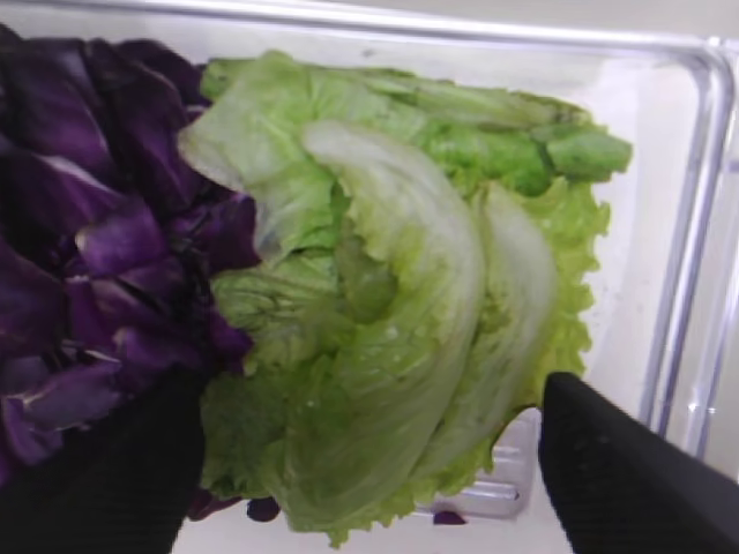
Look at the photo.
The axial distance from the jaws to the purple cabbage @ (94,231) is 2.5 centimetres.
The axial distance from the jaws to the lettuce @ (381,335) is 1.1 centimetres.
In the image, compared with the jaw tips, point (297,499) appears lower.
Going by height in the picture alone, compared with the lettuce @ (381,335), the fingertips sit lower.
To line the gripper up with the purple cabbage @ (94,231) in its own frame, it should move 6.3 centimetres to the left and 3.3 centimetres up.
